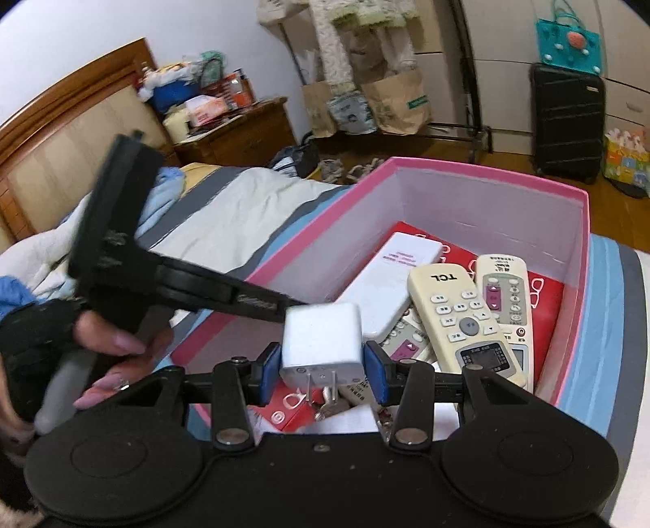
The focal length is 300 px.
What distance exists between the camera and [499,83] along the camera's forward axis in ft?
3.37

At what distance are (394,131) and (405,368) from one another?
57.35 inches

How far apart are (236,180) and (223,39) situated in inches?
41.49

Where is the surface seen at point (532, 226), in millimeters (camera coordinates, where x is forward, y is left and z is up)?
(228, -195, 50)

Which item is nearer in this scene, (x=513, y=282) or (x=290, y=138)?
(x=513, y=282)

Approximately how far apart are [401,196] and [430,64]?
146.1 cm

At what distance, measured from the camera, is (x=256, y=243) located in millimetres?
461

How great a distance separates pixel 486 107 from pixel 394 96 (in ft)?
1.61

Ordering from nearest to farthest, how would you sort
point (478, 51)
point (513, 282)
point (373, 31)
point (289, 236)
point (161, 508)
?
point (161, 508)
point (513, 282)
point (289, 236)
point (478, 51)
point (373, 31)

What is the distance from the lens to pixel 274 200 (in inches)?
21.70

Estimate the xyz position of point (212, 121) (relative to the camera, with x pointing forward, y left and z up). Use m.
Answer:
(0.927, 0.395, 0.569)

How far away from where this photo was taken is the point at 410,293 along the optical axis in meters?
0.24

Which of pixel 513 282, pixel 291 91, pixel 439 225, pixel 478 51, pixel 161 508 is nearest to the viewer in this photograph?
pixel 161 508

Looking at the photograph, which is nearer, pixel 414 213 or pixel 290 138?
pixel 414 213

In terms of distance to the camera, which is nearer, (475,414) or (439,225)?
(475,414)

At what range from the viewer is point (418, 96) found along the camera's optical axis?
4.010 feet

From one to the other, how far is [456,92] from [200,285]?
1.74 metres

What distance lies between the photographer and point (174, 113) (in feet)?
3.02

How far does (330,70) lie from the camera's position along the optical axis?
102.1 centimetres

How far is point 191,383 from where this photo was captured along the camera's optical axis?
85mm

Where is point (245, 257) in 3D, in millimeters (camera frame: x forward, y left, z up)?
(442, 115, 34)

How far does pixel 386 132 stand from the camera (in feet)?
4.40

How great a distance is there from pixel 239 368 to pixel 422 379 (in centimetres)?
5.9
